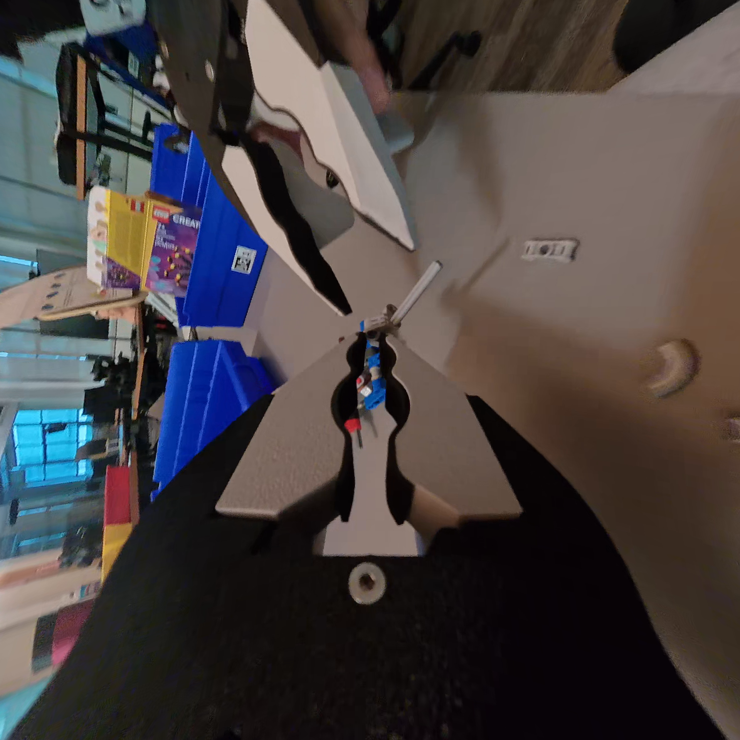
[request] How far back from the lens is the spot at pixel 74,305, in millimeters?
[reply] That's 755 millimeters.
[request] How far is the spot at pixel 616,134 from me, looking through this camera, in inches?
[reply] Approximately 5.2 inches.
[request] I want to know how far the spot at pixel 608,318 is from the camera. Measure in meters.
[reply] Somewhere near 0.132 meters.
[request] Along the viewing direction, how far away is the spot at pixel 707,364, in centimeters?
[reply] The spot at pixel 707,364 sits about 10.9 centimeters away.
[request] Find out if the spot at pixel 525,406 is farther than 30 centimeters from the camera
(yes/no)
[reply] No.
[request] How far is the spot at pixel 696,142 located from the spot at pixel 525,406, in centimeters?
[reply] My estimate is 11.8 centimeters.
